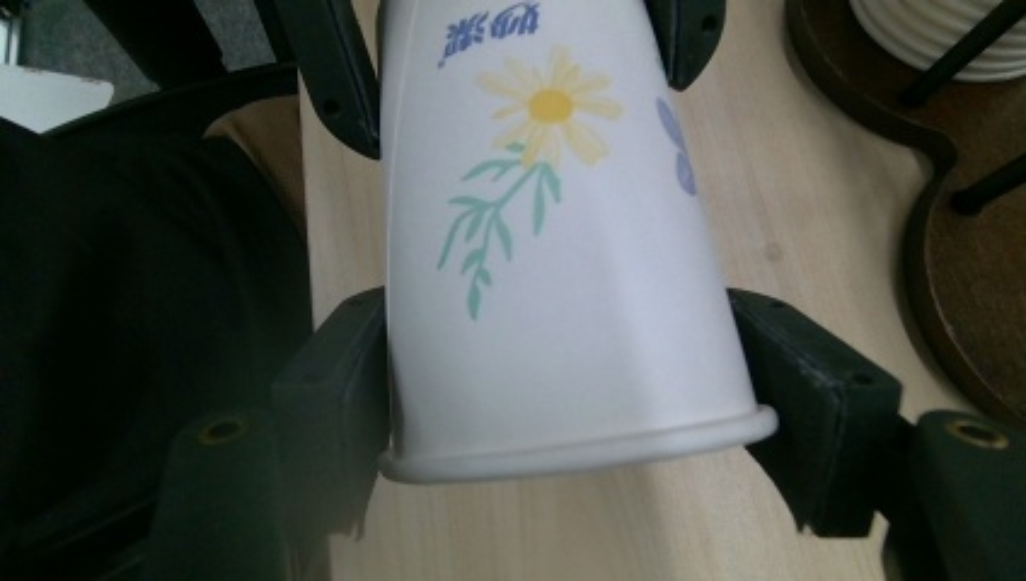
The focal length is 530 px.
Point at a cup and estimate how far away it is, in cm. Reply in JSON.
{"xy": [550, 243], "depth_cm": 5.9}
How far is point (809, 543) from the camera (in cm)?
14.2
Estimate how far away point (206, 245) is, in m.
0.239
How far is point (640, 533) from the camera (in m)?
0.146
